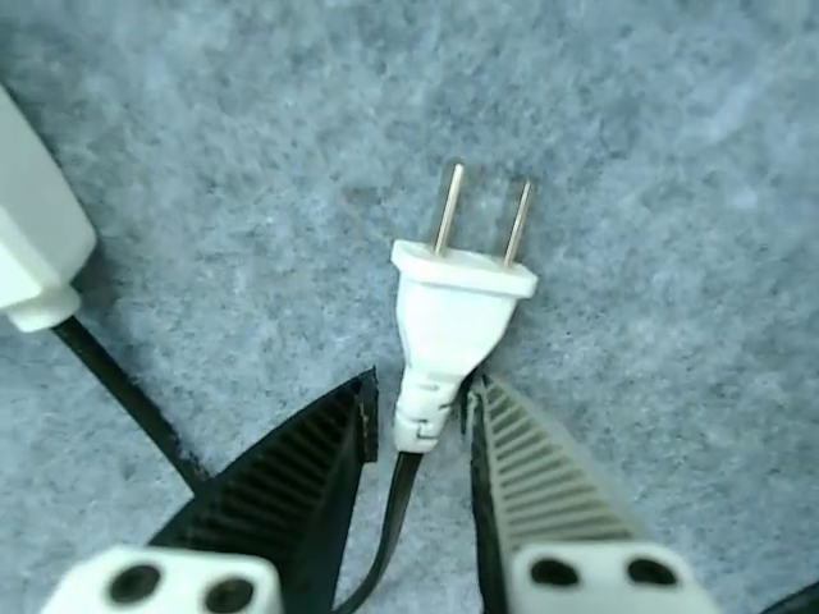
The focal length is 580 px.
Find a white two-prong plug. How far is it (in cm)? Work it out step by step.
Location: (456, 301)
Endpoints: (400, 280), (498, 343)
Apparent size = √((498 - 400)² + (343 - 280)²) = 117 px
True size ≈ 2.2 cm
Depth = focal length · true size / apparent size = 580 · 2.2 / 117 = 10.9 cm
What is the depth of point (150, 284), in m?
0.109
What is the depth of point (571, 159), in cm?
9.6
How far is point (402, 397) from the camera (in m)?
0.116
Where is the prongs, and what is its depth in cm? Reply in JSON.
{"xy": [448, 204], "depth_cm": 10.0}
